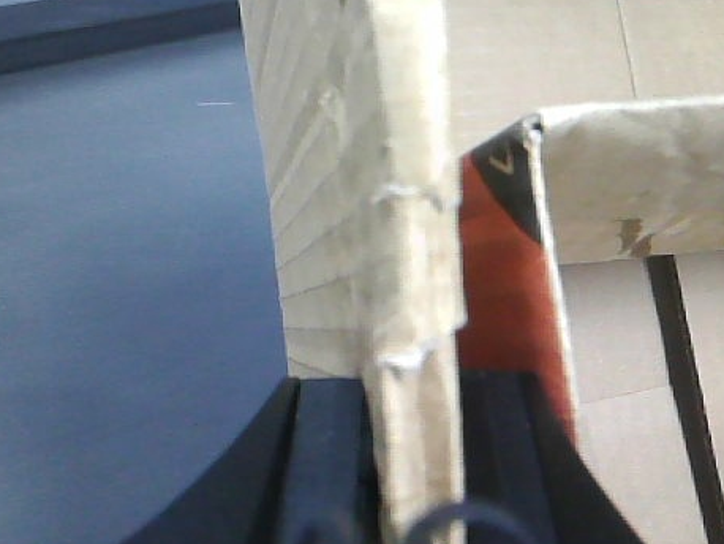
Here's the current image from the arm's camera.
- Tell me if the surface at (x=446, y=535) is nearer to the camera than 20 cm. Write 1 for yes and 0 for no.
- 1
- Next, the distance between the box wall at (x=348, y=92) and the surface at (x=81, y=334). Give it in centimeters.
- 56.1 cm
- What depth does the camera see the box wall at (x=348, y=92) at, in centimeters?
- 9.8 cm
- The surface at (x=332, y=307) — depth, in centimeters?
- 12.3 cm
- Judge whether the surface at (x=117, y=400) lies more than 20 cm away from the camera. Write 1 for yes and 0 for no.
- 1
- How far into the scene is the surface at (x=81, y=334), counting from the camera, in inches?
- 24.2 in
